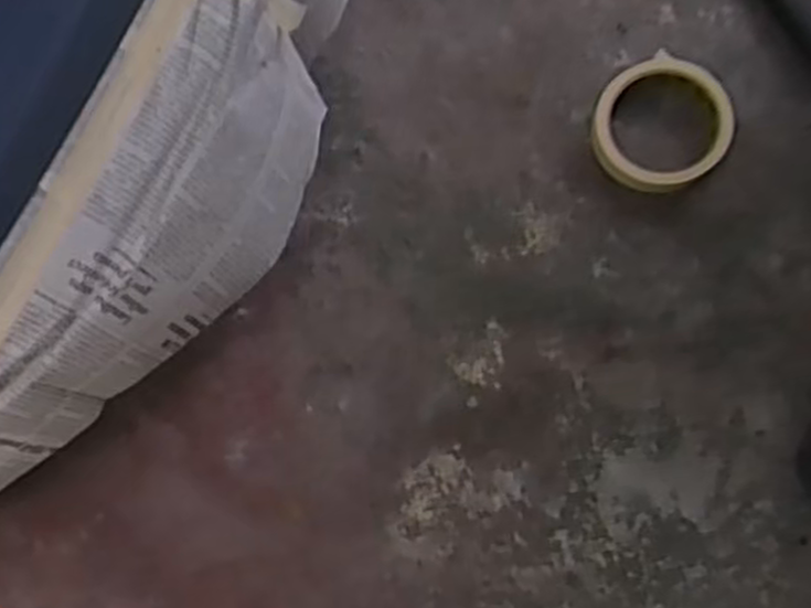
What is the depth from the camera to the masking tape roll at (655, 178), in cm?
65.0
